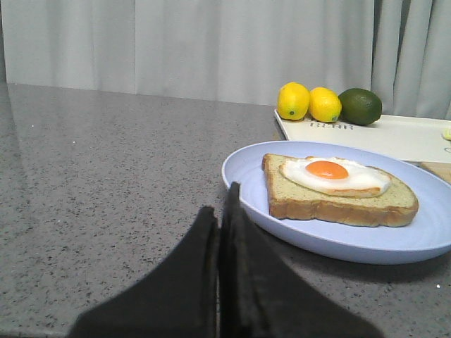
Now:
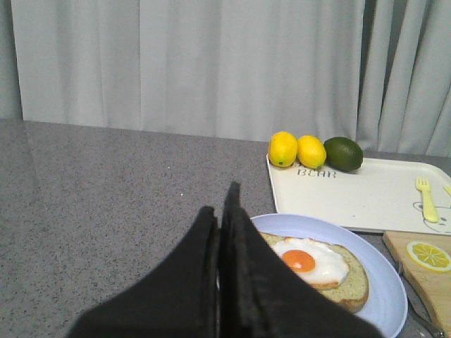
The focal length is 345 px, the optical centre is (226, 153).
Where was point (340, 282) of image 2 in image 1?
[381, 189]
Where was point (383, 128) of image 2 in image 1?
[399, 88]
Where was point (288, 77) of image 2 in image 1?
[296, 30]
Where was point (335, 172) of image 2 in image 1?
[351, 126]
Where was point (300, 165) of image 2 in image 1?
[312, 119]
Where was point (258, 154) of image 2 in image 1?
[264, 113]
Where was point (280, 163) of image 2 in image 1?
[291, 113]
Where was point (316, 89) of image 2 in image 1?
[325, 43]
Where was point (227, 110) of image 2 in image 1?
[229, 70]
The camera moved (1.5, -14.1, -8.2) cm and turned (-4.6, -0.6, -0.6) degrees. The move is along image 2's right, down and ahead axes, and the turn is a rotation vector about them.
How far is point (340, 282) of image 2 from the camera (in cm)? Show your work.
Same point in image 1: (381, 189)
Lens distortion: small
Corrected for the turn = (381, 189) rotated by (4.6, 0.6, 0.6) degrees = (384, 163)
Shift in y = 163 - 282 = -119 px
Pixels from centre = 163 - 153 = 10 px
Depth = (focal length * move down - pixels from centre * move ahead) / shift = (345 * (-14.1) - 10 * (-8.2)) / (-119) = (-4864.5 - (-82)) / (-119) = -4782.5 / (-119) = 40.2 cm
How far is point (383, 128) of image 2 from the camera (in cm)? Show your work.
Same point in image 1: (399, 88)
Lens distortion: small
Corrected for the turn = (399, 88) rotated by (4.6, 0.6, 0.6) degrees = (408, 60)
Shift in y = 60 - 128 = -68 px
Pixels from centre = 60 - 153 = -93 px
Depth = (focal length * move down - pixels from centre * move ahead) / shift = (345 * (-14.1) - (-93) * (-8.2)) / (-68) = (-4864.5 - 762.6) / (-68) = -5627.1 / (-68) = 82.8 cm
